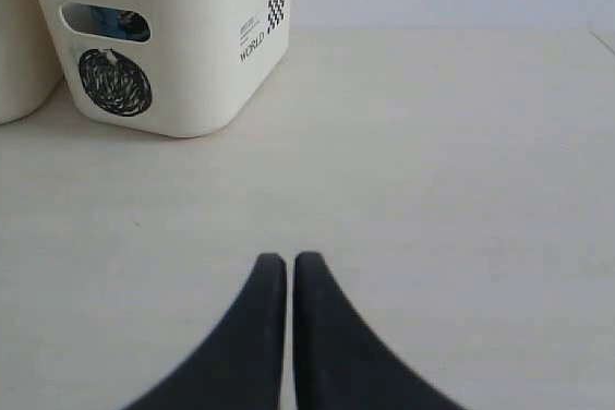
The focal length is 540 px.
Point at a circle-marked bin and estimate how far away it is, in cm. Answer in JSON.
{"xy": [181, 84], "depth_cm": 42.9}
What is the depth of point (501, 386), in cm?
28.5
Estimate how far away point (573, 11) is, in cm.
64.4
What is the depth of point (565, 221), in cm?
38.7
